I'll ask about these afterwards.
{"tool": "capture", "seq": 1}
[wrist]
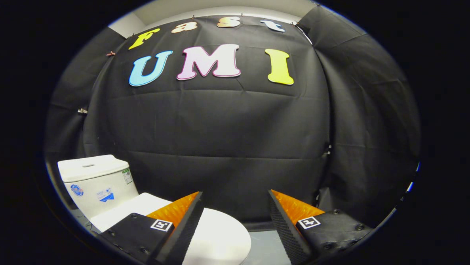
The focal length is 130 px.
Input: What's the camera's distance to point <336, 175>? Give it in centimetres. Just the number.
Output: 57.1
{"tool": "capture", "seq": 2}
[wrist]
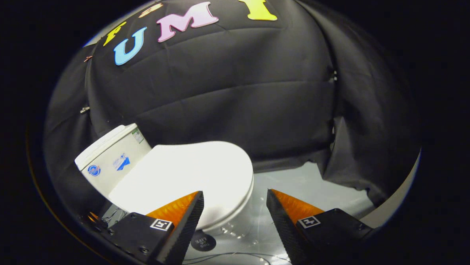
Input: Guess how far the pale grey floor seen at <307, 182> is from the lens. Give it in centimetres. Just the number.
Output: 64.4
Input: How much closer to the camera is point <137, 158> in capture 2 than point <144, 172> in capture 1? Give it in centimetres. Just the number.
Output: 16.3
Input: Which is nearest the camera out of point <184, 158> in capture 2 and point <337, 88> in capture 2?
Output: point <184, 158> in capture 2
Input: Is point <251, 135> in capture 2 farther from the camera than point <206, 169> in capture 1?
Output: Yes
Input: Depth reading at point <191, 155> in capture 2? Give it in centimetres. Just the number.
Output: 41.0
